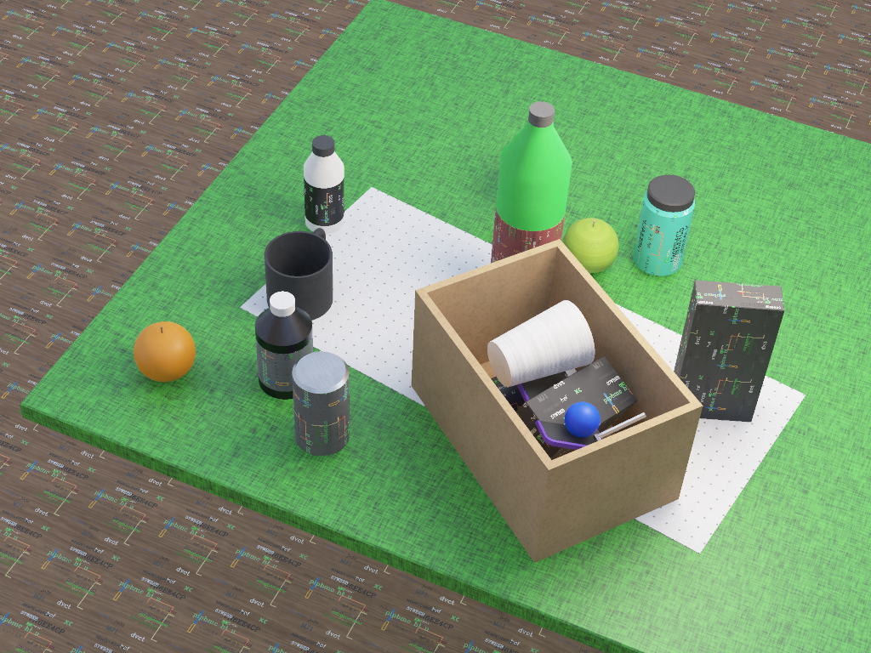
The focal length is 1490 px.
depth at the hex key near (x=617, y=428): 1.68 m.
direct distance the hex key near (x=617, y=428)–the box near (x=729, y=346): 0.19 m.
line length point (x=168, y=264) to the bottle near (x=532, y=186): 0.53 m.
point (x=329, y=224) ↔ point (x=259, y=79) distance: 1.88 m.
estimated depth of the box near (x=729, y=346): 1.76 m.
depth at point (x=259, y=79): 3.83 m.
